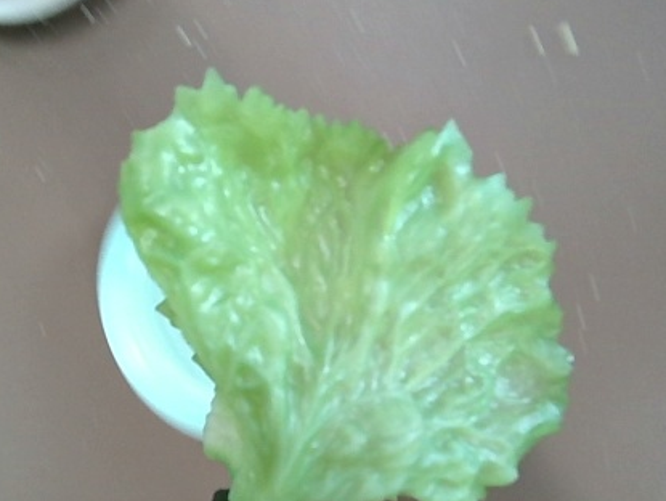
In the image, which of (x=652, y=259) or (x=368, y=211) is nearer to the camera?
(x=368, y=211)

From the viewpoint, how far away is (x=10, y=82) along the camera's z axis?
463 millimetres

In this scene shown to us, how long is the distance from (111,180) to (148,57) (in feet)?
0.300

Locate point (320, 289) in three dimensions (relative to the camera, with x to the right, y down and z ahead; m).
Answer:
(-0.003, 0.008, 0.130)

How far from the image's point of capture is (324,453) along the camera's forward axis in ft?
0.424

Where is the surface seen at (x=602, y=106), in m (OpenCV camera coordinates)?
(0.163, -0.086, 0.394)

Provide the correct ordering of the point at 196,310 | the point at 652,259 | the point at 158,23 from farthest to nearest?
the point at 158,23 → the point at 652,259 → the point at 196,310

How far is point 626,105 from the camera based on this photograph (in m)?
0.391

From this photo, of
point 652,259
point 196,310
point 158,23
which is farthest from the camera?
point 158,23

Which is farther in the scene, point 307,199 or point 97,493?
point 97,493

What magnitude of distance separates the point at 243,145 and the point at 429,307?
0.053 m

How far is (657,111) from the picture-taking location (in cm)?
38.9

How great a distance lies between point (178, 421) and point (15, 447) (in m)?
0.165

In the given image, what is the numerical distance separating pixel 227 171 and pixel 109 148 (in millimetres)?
353

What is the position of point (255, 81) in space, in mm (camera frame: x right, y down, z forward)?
(-53, -114, 430)

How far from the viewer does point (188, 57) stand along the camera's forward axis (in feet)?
1.435

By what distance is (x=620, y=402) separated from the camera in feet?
1.304

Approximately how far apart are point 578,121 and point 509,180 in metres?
0.053

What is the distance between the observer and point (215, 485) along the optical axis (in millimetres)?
448

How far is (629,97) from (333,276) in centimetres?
33.0

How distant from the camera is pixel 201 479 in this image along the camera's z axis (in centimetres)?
45.1

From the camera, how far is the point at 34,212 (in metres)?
0.464

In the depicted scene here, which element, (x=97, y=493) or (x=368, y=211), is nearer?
(x=368, y=211)
